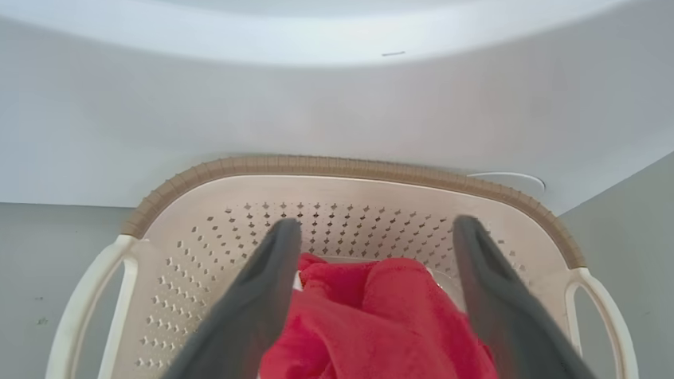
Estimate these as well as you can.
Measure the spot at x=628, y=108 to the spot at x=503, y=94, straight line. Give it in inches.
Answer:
2.5 inches
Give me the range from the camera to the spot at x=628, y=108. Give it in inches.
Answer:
7.1 inches
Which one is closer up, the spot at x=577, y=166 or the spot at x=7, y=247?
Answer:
the spot at x=577, y=166
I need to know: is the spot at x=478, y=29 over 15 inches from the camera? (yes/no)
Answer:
no
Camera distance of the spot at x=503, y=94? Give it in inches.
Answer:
7.5 inches
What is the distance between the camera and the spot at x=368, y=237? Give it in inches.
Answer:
13.0 inches
